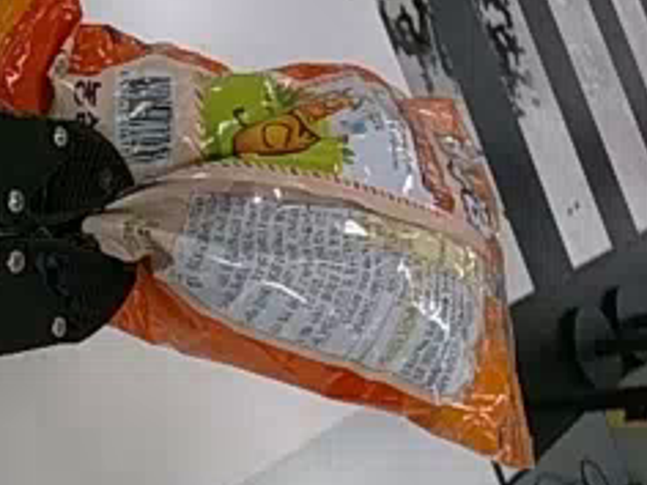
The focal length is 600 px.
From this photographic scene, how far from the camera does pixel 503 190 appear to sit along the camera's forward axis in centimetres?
208.9

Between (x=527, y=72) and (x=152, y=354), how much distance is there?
2474 millimetres

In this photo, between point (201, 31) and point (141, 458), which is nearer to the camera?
point (141, 458)

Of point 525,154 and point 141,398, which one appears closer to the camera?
point 141,398

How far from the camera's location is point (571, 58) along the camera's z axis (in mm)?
2835

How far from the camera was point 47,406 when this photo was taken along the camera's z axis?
28.7 centimetres

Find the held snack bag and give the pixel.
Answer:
[319, 258]

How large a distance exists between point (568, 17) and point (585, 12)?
10.48 inches

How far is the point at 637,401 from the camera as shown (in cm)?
128.1

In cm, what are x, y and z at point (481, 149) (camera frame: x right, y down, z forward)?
(54.7, -32.6, 207.1)

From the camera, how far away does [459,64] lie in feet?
7.010

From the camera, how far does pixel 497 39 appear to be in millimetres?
2387

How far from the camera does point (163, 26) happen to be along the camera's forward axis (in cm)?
39.2

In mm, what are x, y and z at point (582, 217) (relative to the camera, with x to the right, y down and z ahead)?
(1059, -102, 2438)

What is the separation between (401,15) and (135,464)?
1924 millimetres

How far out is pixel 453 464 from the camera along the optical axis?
1.551 feet

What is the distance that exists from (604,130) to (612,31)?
0.868 meters

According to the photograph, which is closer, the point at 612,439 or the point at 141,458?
the point at 141,458
